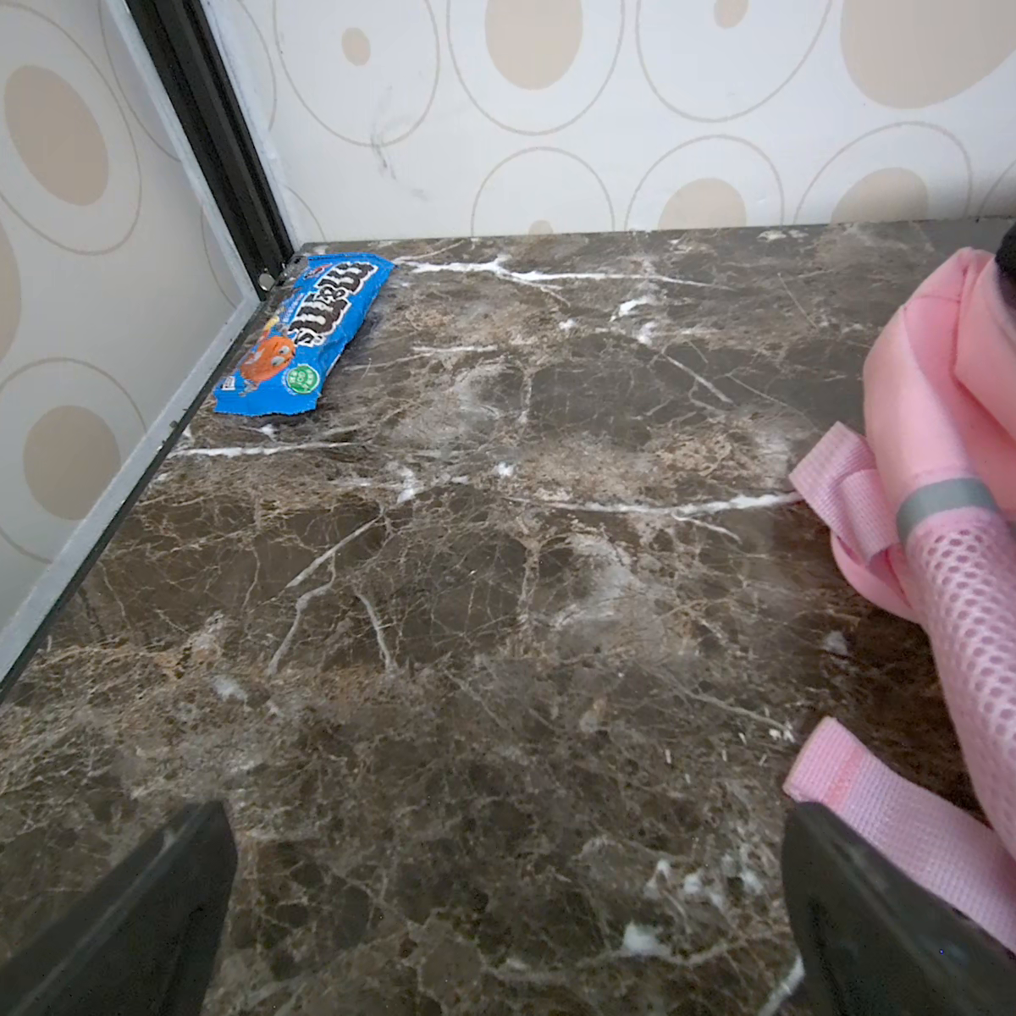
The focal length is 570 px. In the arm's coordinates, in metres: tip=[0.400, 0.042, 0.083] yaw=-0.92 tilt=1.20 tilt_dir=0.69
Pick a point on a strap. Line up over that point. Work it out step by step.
Strap: pixel (884, 796)
Going straight down, the gripper lands at: (530, 909)
Gap right in the image ≈ 0.097 m
Gap up in the image ≈ 0.022 m
Image right, in the arm's axes = (cos(yaw), sin(yaw)) = (cos(-0.92), sin(-0.92)) = (0.606, -0.796)
Image up, in the arm's axes = (-sin(yaw), cos(yaw)) = (0.796, 0.606)
Move = gap right × image right + gap up × image up = 0.097 × (0.606, -0.796) + 0.022 × (0.796, 0.606) = (0.076, -0.064) m
New position = tip + move = (0.400, 0.042) + (0.076, -0.064) = (0.476, -0.022) m
Length of the move = √(0.076² + (-0.064)²) = 0.099 m
Already lined up (within 0.02 m)? 0.099 ≥ 0.02, so no
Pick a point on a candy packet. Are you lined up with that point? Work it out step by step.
Candy packet: pixel (303, 336)
Going straight down, the gripper lands at: (530, 909)
Gap right in the image ≈ -0.111 m
Gap up in the image ≈ 0.238 m
Image right, in the arm's axes = (cos(yaw), sin(yaw)) = (cos(-0.92), sin(-0.92)) = (0.606, -0.796)
Image up, in the arm's axes = (-sin(yaw), cos(yaw)) = (0.796, 0.606)
Move = gap right × image right + gap up × image up = -0.111 × (0.606, -0.796) + 0.238 × (0.796, 0.606) = (0.122, 0.233) m
New position = tip + move = (0.400, 0.042) + (0.122, 0.233) = (0.522, 0.275) m
Length of the move = √(0.122² + 0.233²) = 0.263 m
Lined up (within 0.02 m)? 0.263 ≥ 0.02, so no
